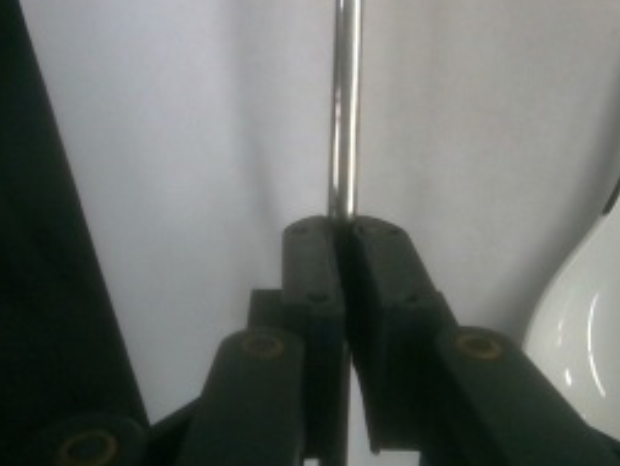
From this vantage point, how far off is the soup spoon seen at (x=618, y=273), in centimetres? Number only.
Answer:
14.6
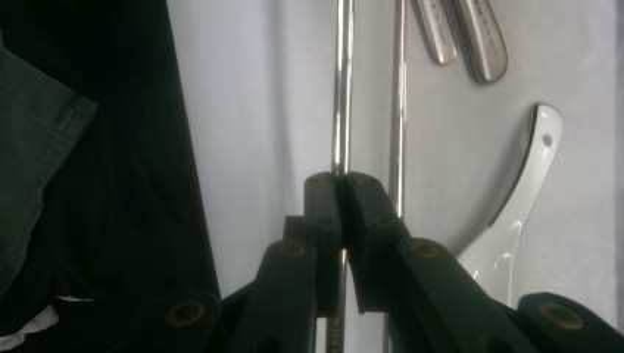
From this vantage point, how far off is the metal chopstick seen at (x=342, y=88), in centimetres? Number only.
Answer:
14.1
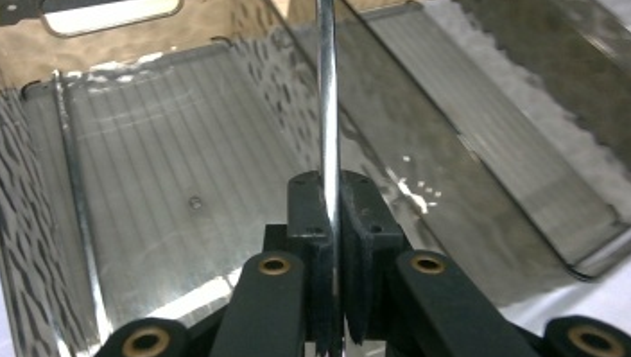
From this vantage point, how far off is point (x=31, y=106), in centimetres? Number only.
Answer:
23.8
